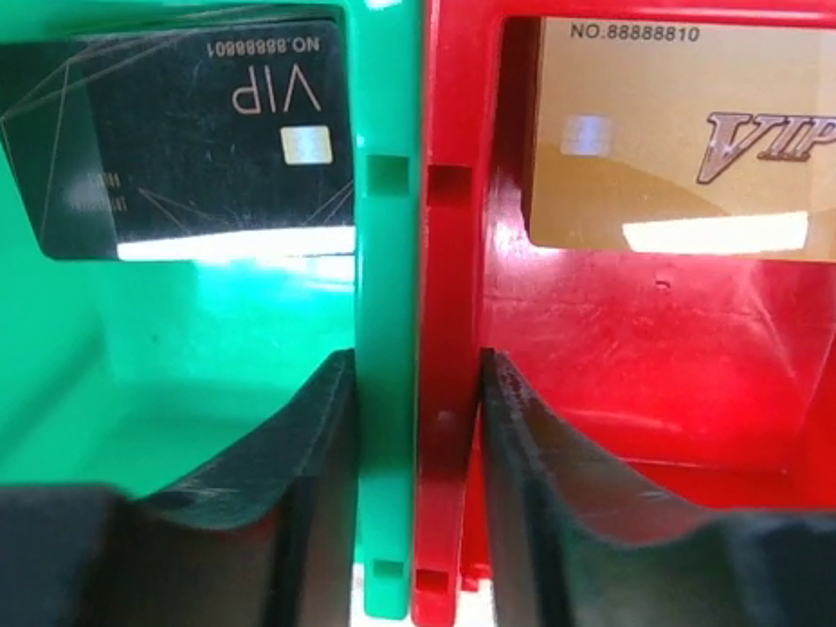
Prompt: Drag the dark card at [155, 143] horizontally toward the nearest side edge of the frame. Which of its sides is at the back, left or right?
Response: right

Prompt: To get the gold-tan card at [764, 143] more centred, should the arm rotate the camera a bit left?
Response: no

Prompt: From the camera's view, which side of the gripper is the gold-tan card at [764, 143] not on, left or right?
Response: left

